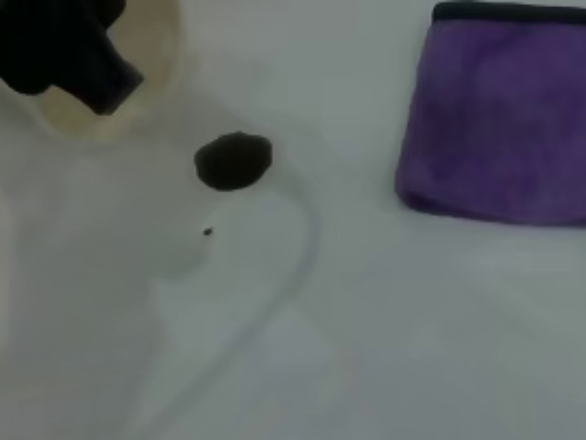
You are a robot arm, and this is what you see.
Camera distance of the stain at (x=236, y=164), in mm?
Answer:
617mm.
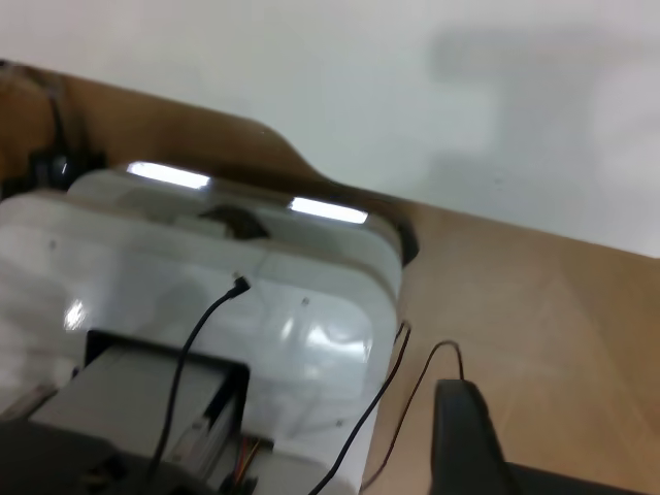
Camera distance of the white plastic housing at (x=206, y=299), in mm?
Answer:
694mm.
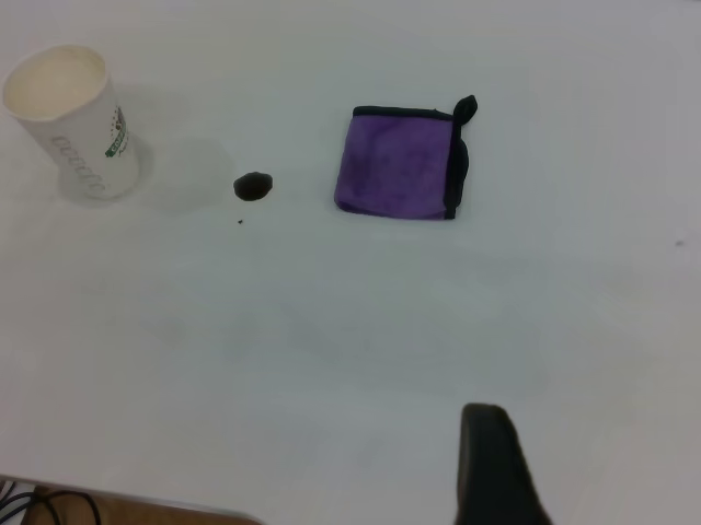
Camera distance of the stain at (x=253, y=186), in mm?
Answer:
609mm.
